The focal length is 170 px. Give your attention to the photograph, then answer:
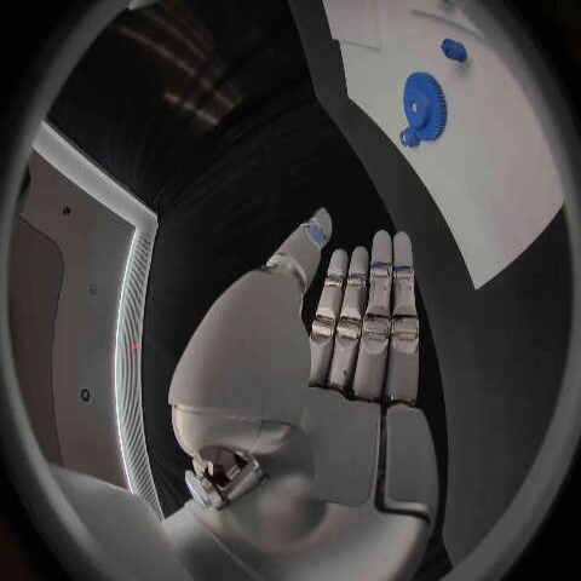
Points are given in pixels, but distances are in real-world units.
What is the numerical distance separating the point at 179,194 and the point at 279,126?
3.889 feet

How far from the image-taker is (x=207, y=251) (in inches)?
41.69

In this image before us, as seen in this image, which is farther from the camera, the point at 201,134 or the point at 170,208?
the point at 170,208

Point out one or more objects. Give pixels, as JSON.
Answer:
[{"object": "gear", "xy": [425, 104]}, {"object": "board", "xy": [508, 183]}]

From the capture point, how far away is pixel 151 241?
4.394 feet

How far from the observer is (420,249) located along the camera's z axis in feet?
0.775

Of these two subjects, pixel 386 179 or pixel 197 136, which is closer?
pixel 386 179

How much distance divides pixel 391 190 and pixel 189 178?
1786mm

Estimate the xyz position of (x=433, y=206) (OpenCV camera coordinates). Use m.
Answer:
(0.197, -0.094, 0.166)

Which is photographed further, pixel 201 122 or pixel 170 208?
pixel 170 208

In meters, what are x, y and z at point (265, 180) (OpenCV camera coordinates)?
(-0.174, -0.577, 0.979)

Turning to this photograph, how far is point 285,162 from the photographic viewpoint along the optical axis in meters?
0.950

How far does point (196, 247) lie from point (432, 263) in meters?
1.339

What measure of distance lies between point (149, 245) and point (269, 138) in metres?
1.452

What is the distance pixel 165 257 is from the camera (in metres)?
1.285

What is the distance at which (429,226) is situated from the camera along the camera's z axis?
19.3 cm

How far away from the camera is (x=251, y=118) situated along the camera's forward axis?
3.481 feet

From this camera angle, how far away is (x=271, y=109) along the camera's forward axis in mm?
1030
